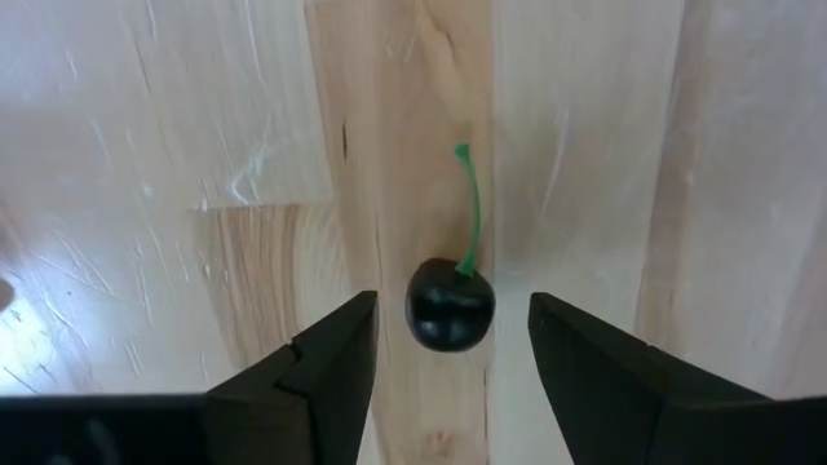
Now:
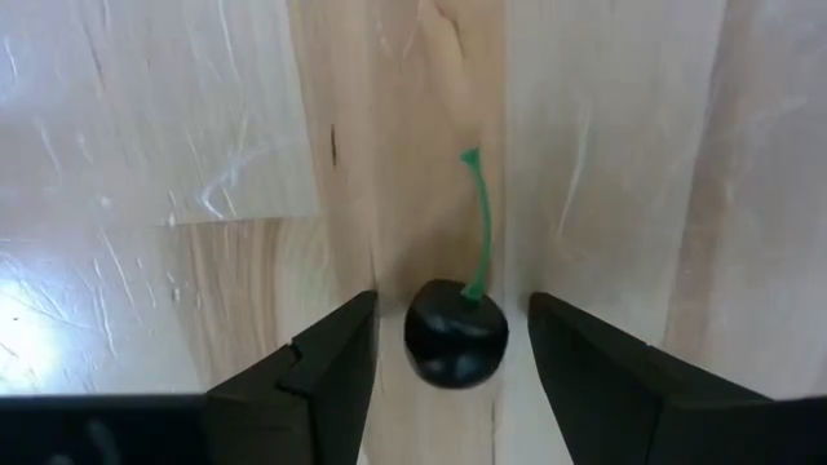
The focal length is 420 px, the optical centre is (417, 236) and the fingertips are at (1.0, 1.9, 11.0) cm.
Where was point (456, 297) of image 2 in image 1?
[451, 273]
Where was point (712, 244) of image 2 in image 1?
[678, 228]
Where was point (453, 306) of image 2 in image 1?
[447, 280]
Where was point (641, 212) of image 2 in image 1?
[614, 198]
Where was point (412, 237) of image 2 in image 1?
[413, 219]
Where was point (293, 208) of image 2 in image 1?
[310, 195]
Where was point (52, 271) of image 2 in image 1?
[100, 251]
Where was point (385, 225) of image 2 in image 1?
[390, 210]
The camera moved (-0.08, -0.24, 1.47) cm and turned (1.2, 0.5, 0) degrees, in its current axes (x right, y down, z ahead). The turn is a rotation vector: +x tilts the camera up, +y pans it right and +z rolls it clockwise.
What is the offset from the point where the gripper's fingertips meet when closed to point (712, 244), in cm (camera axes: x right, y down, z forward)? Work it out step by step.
Same point in image 1: (678, 228)
Lens distortion: small
Corrected for the turn = (678, 228) rotated by (-1.2, -0.5, 0) degrees = (673, 237)
Parallax in x = 673 - 712 = -39 px
Pixels from centre = 673 - 417 = 256 px
Depth = (focal length * move right - pixels from centre * move ahead) / parallax = (420 * (-0.08) - 256 * 1.47) / (-39) = (-33.6 - 376.32) / (-39) = -409.92 / (-39) = 10.5 cm
Right of the camera = (x - centre x) * depth / focal length = (712 - 417) * 10.5 / 420 = 7.4 cm
Down from the camera = (y - centre y) * depth / focal length = (244 - 236) * 10.5 / 420 = 0.2 cm
Offset = (right, down, depth) - fingertips = (7.4, 0.2, 10.5) - (1.0, 1.9, 11.0) = (6.4, -1.7, -0.5) cm
Would closing now pinch that exact spot? no
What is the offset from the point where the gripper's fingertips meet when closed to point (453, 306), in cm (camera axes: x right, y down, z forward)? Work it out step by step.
Same point in image 1: (447, 280)
Lens distortion: small
Corrected for the turn = (447, 280) rotated by (-1.2, -0.5, 0) degrees = (443, 289)
Parallax in y = 289 - 306 = -17 px
Pixels from centre = 289 - 236 = 53 px
Depth = (focal length * move down - pixels from centre * move ahead) / parallax = (420 * (-0.24) - 53 * 1.47) / (-17) = (-100.8 - 77.91) / (-17) = -178.71 / (-17) = 10.5 cm
Right of the camera = (x - centre x) * depth / focal length = (453 - 417) * 10.5 / 420 = 0.9 cm
Down from the camera = (y - centre y) * depth / focal length = (306 - 236) * 10.5 / 420 = 1.8 cm
Offset = (right, down, depth) - fingertips = (0.9, 1.8, 10.5) - (1.0, 1.9, 11.0) = (-0.1, -0.1, -0.5) cm
Would closing now pinch that exact spot? yes
